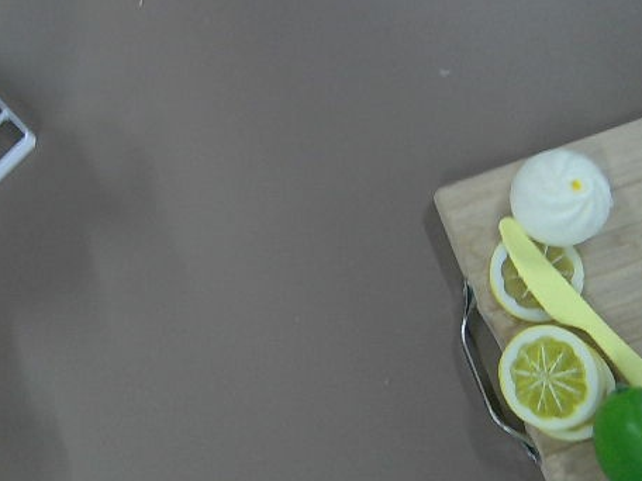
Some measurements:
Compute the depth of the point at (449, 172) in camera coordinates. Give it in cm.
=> 45.9 cm
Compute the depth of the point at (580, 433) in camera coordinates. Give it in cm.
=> 39.9 cm
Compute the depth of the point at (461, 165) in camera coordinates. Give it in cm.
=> 45.9 cm
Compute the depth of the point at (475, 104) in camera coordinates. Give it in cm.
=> 46.8 cm
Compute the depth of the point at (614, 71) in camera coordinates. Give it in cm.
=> 47.1 cm
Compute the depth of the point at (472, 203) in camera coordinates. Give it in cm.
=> 43.8 cm
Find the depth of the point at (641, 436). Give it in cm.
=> 36.2 cm
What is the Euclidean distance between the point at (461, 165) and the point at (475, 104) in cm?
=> 4.6 cm
